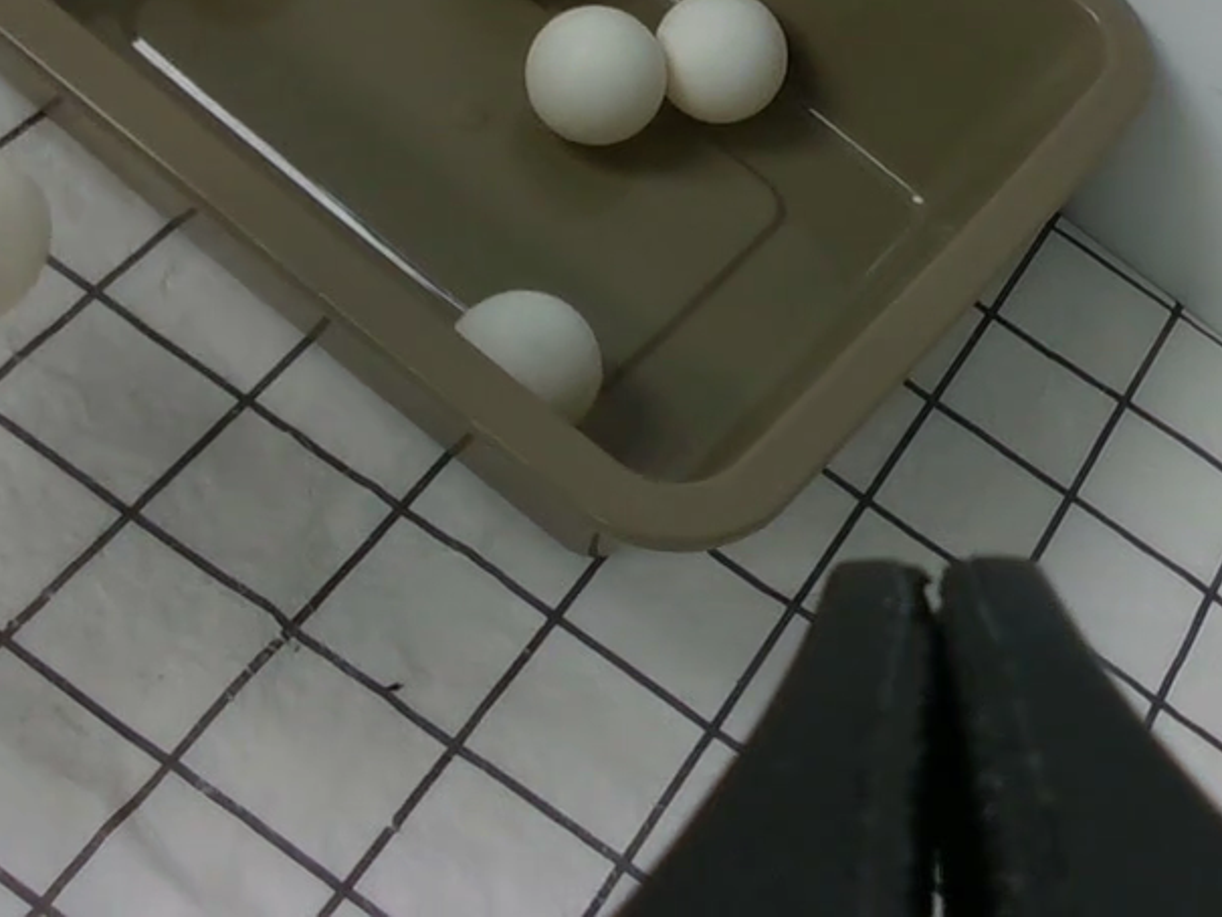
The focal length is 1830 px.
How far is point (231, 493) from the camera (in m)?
0.45
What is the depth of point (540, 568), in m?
0.46
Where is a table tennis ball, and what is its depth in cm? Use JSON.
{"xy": [598, 61], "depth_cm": 51.2}
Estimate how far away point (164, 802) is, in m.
0.40
